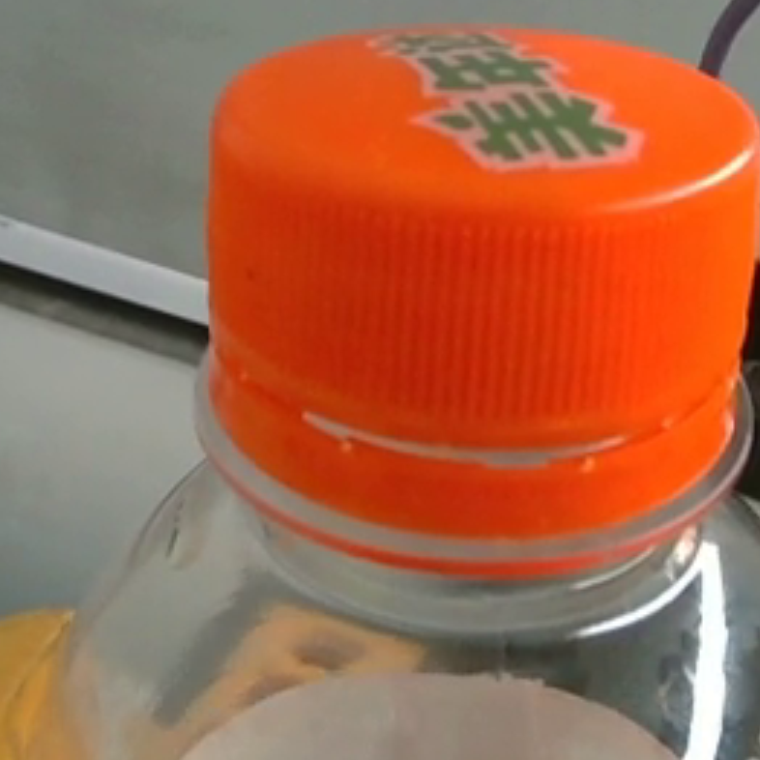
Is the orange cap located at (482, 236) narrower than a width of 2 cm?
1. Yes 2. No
2. No
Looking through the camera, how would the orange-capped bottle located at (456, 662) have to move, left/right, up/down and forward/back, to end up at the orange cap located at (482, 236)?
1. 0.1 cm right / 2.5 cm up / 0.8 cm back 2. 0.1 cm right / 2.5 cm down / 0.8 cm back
1. 0.1 cm right / 2.5 cm up / 0.8 cm back
